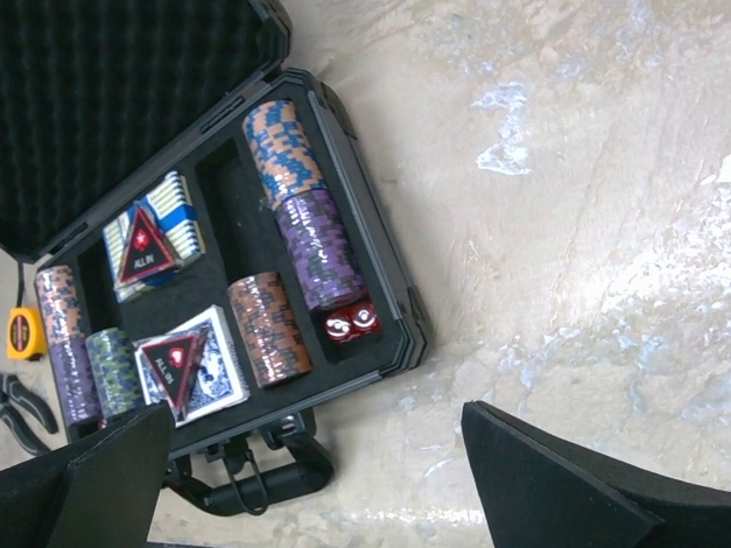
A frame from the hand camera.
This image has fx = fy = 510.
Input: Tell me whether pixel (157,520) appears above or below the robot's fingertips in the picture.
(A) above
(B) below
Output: (B)
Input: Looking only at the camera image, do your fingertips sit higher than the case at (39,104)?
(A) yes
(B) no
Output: (B)
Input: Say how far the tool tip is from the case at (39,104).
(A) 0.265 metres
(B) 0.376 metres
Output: (B)
